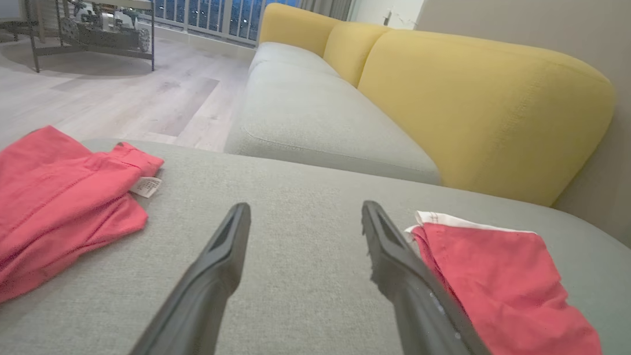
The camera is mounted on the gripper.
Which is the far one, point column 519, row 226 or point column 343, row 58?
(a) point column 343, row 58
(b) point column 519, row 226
a

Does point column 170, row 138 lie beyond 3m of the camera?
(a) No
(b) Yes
a

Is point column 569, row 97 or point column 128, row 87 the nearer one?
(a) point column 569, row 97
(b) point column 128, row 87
a

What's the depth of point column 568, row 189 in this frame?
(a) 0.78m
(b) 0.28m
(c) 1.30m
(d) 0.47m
a

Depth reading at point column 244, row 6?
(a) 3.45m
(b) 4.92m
a

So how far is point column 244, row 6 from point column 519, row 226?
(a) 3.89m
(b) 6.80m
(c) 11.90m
a

